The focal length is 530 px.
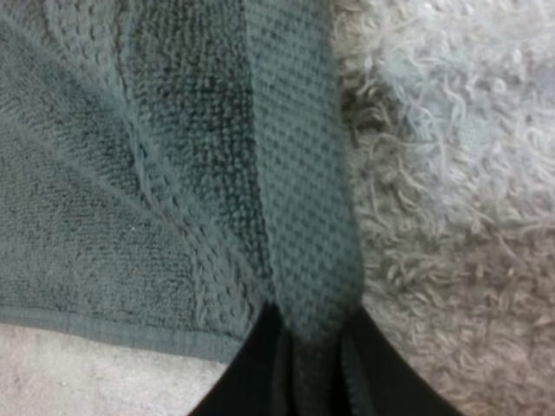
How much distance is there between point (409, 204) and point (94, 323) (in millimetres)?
121

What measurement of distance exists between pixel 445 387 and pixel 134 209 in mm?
94

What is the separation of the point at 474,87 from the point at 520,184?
2.0cm

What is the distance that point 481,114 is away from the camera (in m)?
0.099

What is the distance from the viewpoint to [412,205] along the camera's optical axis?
0.112 meters

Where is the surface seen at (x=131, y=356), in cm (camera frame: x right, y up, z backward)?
(-5.4, -5.0, -18.9)

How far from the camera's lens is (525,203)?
98 millimetres

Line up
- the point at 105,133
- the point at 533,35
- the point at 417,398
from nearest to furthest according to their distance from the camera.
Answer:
the point at 417,398 → the point at 533,35 → the point at 105,133

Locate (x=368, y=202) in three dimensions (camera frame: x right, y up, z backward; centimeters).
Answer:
(1.9, 0.3, -11.8)

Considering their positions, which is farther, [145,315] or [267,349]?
[145,315]

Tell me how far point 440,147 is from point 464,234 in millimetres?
18

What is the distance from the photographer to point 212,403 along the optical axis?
2.55 inches

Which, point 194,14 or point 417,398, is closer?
point 417,398

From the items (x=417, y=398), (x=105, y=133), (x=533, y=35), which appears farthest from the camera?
(x=105, y=133)

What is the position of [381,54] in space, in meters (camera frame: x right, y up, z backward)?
(0.020, 0.033, -0.108)

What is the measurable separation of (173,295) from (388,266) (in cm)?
6.5

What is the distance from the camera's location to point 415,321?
0.118 m

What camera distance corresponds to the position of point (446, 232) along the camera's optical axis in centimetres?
10.9

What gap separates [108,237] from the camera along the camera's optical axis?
0.163 meters

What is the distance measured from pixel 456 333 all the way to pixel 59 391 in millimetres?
186

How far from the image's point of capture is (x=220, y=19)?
11.7 centimetres

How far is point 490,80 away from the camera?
9.7cm

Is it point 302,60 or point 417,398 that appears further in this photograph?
point 302,60
